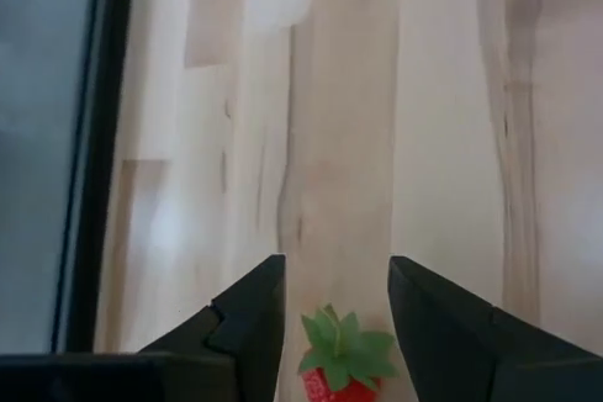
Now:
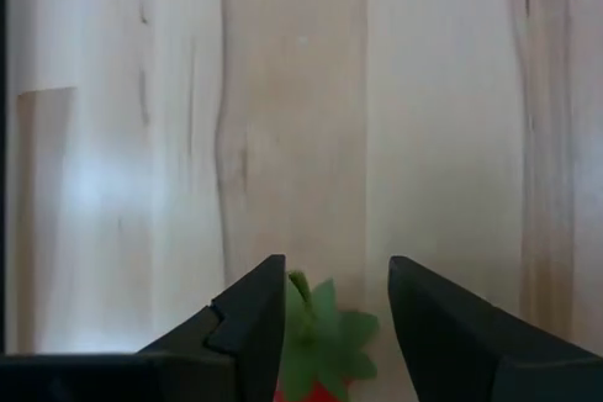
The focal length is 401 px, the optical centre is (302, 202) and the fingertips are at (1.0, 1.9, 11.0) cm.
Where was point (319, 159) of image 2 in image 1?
[357, 223]
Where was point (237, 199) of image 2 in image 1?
[293, 253]
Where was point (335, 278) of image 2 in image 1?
[357, 311]
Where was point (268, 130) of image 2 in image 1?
[319, 200]
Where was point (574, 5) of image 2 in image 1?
[537, 132]
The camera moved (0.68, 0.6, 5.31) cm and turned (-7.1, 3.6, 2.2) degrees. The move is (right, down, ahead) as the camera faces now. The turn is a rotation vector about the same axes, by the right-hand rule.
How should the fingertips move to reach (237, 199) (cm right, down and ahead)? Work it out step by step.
In image 1: (293, 253)
Lens distortion: small
Without the rotation = (293, 253) rotated by (7.1, -3.6, -2.2) degrees = (269, 204)
Shift in x = 269 - 237 = 32 px
Pixels from centre = 269 - 302 = -33 px
Depth = (focal length · move right - pixels from centre · move ahead) / shift = (401 · 0.68 - (-33) · 5.31) / 32 = (272.68 - (-175.23)) / 32 = 447.91 / 32 = 14.0 cm
Right of the camera = (x - centre x) · depth / focal length = (237 - 302) · 14.0 / 401 = -2.3 cm
Down from the camera = (y - centre y) · depth / focal length = (199 - 202) · 14.0 / 401 = -0.1 cm
From the fingertips = (right, down, depth) - fingertips = (-2.3, -0.1, 14.0) - (1.0, 1.9, 11.0) = (-3.3, -2.0, 3.0) cm
Between the fingers? no
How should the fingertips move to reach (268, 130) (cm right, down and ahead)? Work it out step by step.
In image 1: (319, 200)
Lens distortion: small
Without the rotation = (319, 200) rotated by (7.1, -3.6, -2.2) degrees = (293, 150)
Shift in x = 293 - 268 = 25 px
Pixels from centre = 293 - 302 = -9 px
Depth = (focal length · move right - pixels from centre · move ahead) / shift = (401 · 0.68 - (-9) · 5.31) / 25 = (272.68 - (-47.79)) / 25 = 320.47 / 25 = 12.8 cm
Right of the camera = (x - centre x) · depth / focal length = (268 - 302) · 12.8 / 401 = -1.1 cm
Down from the camera = (y - centre y) · depth / focal length = (130 - 202) · 12.8 / 401 = -2.3 cm
From the fingertips = (right, down, depth) - fingertips = (-1.1, -2.3, 12.8) - (1.0, 1.9, 11.0) = (-2.1, -4.2, 1.8) cm
Between the fingers? no
